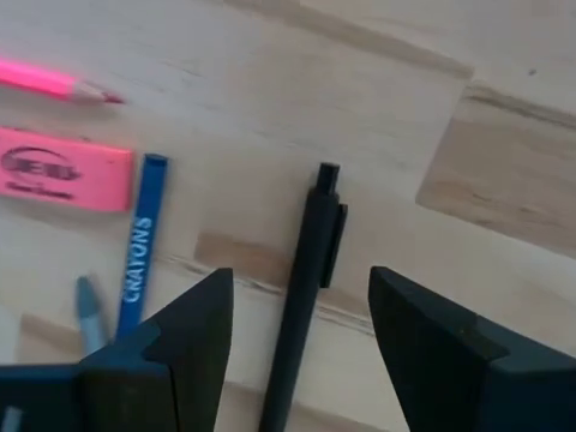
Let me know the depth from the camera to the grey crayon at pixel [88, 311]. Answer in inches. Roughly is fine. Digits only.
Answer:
5
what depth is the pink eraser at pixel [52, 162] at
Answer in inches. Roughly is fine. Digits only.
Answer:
5
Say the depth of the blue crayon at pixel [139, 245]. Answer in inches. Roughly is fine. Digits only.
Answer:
5
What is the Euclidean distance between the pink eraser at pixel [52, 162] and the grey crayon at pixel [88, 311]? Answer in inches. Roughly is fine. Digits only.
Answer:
2
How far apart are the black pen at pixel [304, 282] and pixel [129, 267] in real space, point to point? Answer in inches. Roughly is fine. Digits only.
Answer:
2
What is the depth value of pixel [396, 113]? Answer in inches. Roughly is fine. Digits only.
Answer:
5
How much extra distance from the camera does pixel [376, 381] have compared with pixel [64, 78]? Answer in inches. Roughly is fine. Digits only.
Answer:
1
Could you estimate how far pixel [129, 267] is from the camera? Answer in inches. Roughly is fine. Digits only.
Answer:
5
